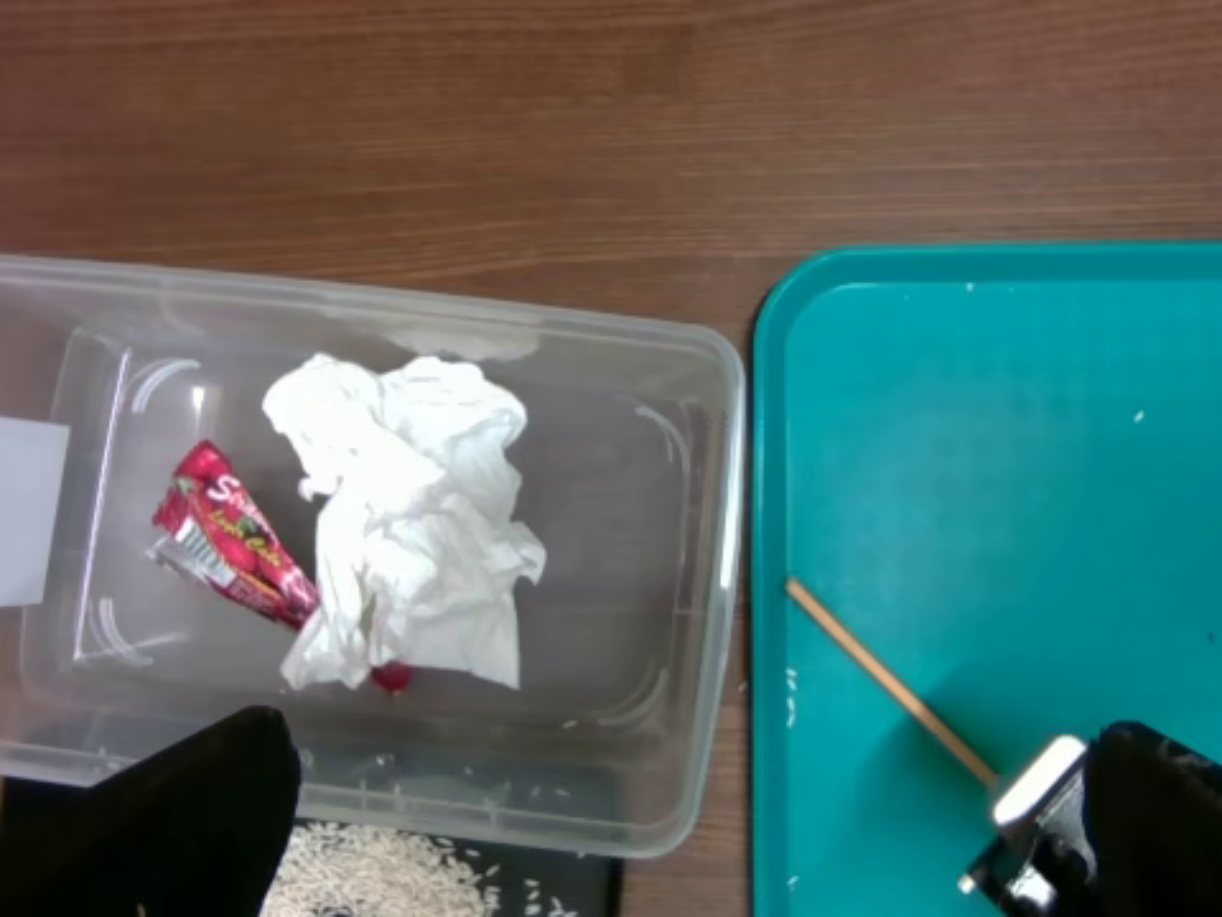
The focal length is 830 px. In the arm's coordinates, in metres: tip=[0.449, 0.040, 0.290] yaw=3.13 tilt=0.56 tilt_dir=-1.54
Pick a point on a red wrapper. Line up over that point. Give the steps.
Red wrapper: at (220, 548)
Where the gripper would land: (706, 615)
Error right in the image ≈ -0.209 m
Error up in the image ≈ 0.021 m
Image right, in the arm's axes = (cos(yaw), sin(yaw)) = (cos(3.13), sin(3.13)) = (-1.000, 0.012)
Image up, in the arm's axes = (-sin(yaw), cos(yaw)) = (-0.012, -1.000)
Move = error right × image right + error up × image up = -0.209 × (-1.000, 0.012) + 0.021 × (-0.012, -1.000) = (0.209, -0.024) m
New position = tip + move = (0.449, 0.040) + (0.209, -0.024) = (0.658, 0.016) m
Distance to move = √(0.209² + (-0.024)²) = 0.210 m
Lined up before moving (within 0.02 m)? 0.210 ≥ 0.02, so no
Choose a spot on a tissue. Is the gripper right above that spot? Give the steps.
Tissue: at (400, 434)
Where the gripper would land: (706, 615)
Error right in the image ≈ -0.131 m
Error up in the image ≈ 0.070 m
Image right, in the arm's axes = (cos(yaw), sin(yaw)) = (cos(3.13), sin(3.13)) = (-1.000, 0.012)
Image up, in the arm's axes = (-sin(yaw), cos(yaw)) = (-0.012, -1.000)
Move = error right × image right + error up × image up = -0.131 × (-1.000, 0.012) + 0.070 × (-0.012, -1.000) = (0.130, -0.072) m
New position = tip + move = (0.449, 0.040) + (0.130, -0.072) = (0.579, -0.032) m
Distance to move = √(0.130² + (-0.072)²) = 0.149 m
Lined up (within 0.02 m)? 0.149 ≥ 0.02, so no
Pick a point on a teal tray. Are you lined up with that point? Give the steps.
Teal tray: at (1095, 436)
Where the gripper would land: (706, 615)
Error right in the image ≈ 0.180 m
Error up in the image ≈ 0.076 m
Image right, in the arm's axes = (cos(yaw), sin(yaw)) = (cos(3.13), sin(3.13)) = (-1.000, 0.012)
Image up, in the arm's axes = (-sin(yaw), cos(yaw)) = (-0.012, -1.000)
Move = error right × image right + error up × image up = 0.180 × (-1.000, 0.012) + 0.076 × (-0.012, -1.000) = (-0.181, -0.074) m
New position = tip + move = (0.449, 0.040) + (-0.181, -0.074) = (0.268, -0.034) m
Distance to move = √((-0.181)² + (-0.074)²) = 0.196 m
Lined up (within 0.02 m)? 0.196 ≥ 0.02, so no
